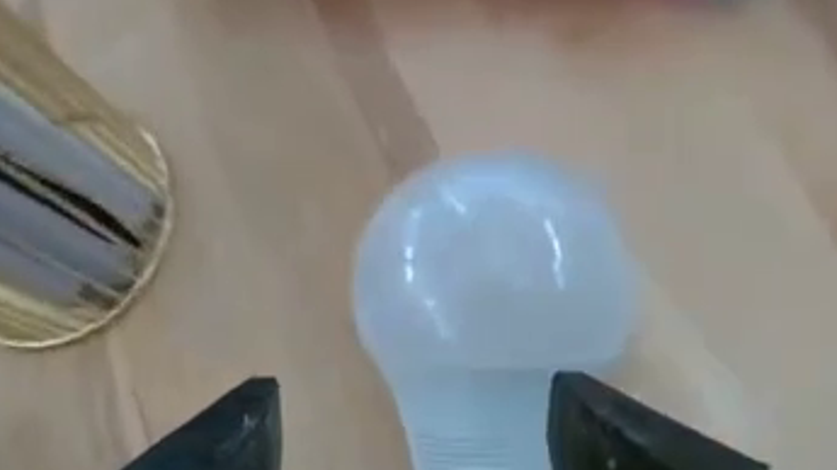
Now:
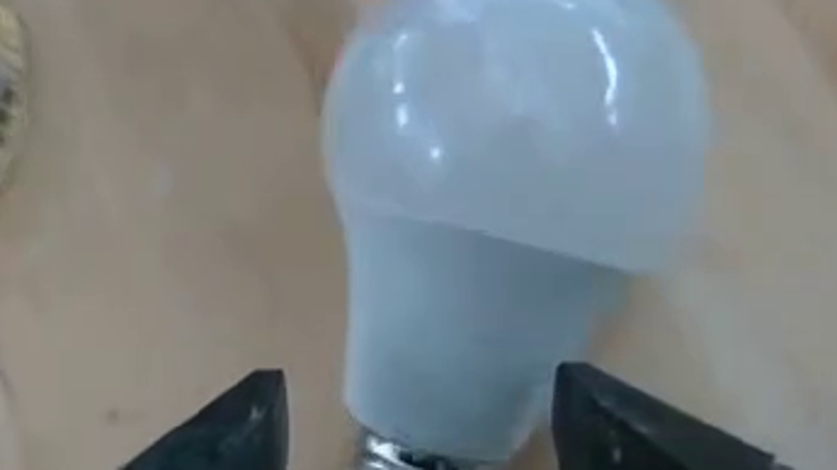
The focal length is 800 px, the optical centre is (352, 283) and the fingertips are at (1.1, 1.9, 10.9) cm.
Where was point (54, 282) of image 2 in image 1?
[191, 362]
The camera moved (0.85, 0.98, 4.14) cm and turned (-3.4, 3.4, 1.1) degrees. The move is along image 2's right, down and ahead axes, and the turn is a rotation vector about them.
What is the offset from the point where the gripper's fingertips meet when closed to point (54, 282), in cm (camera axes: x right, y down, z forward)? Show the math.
Match in image 1: (191, 362)
Lens distortion: small
Corrected for the turn = (191, 362) rotated by (3.4, -3.4, -1.1) degrees = (143, 319)
Disparity in x = 143 - 54 = 89 px
Pixels from centre = 143 - 352 = -209 px
Depth = (focal length × move right - pixels from centre × move ahead) / disparity = (800 × 0.85 - (-209) × 4.14) / 89 = (680 - (-865.26)) / 89 = 1545.26 / 89 = 17.4 cm
Right of the camera = (x - centre x) × depth / focal length = (54 - 352) × 17.4 / 800 = -6.5 cm
Down from the camera = (y - centre y) × depth / focal length = (282 - 283) × 17.4 / 800 = 0.0 cm
From the fingertips = (right, down, depth) - fingertips = (-6.5, 0.0, 17.4) - (1.1, 1.9, 10.9) = (-7.6, -1.9, 6.5) cm
Would the fingertips close on that exact spot? no
